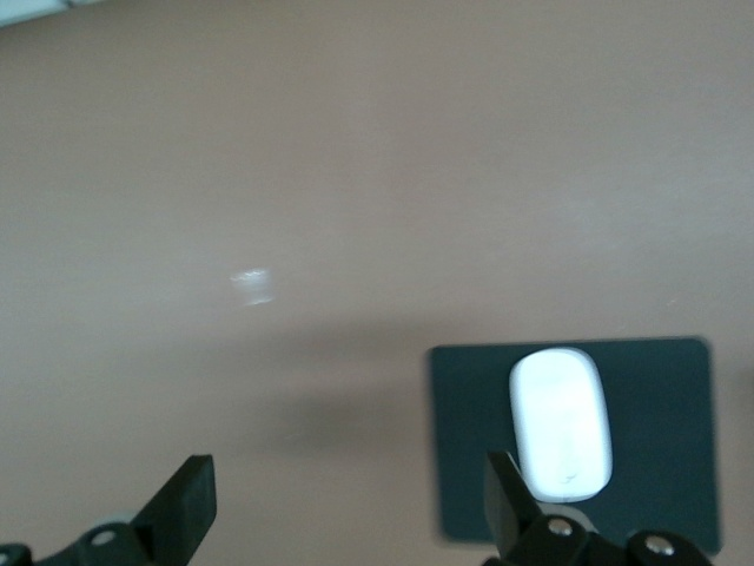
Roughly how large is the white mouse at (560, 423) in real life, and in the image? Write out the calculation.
Physical span: about 11.8 cm
Endpoints: (551, 349), (571, 501)
Apparent span = sqrt((571 - 551)^2 + (501 - 349)^2) = 153 px
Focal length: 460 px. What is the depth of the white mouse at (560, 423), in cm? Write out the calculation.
Distance = focal length * physical span / apparent span = 460 * 11.8 / 153 = 35.5 cm
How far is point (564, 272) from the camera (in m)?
0.344
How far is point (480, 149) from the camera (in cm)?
35.2
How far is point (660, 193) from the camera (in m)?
0.328
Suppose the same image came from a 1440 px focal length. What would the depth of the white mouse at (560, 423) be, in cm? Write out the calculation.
Distance = focal length * physical span / apparent span = 1440 * 11.8 / 153 = 111.1 cm
